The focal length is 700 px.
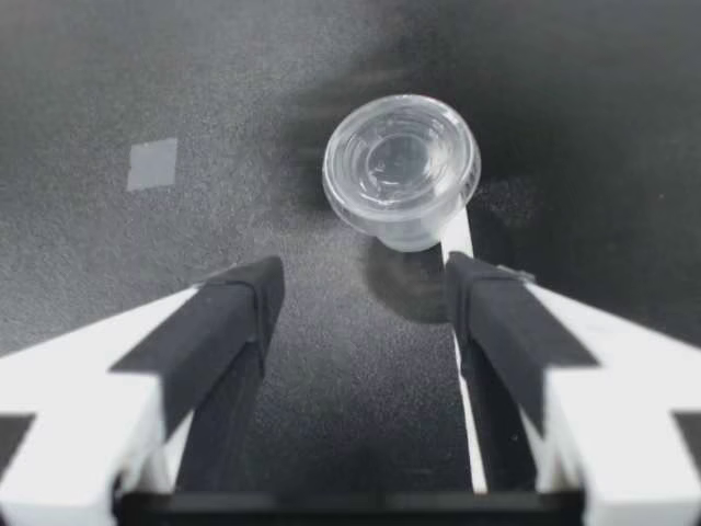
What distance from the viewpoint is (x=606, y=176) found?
220 millimetres

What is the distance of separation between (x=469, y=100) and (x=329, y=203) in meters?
0.06

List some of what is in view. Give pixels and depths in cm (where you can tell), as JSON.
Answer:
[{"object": "strip", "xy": [458, 235], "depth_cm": 21.9}, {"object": "cup", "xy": [401, 171]}]

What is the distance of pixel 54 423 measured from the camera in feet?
0.20

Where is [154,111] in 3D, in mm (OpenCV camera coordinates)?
(-74, -63, 269)

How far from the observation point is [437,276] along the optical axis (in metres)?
0.21

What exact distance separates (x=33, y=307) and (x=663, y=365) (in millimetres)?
216

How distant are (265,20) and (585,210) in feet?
0.49

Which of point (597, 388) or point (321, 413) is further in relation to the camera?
point (321, 413)

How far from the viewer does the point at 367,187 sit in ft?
0.63

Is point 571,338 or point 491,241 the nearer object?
point 571,338

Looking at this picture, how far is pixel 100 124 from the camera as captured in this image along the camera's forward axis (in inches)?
10.68

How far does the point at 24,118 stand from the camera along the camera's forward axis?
0.28m

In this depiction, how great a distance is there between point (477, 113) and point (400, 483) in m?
0.13

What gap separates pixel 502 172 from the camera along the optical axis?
0.747 ft

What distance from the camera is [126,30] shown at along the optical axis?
0.29m

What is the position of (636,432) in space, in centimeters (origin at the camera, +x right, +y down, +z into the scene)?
(2.5, 1.4, 6.0)

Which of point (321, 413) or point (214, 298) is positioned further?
point (321, 413)
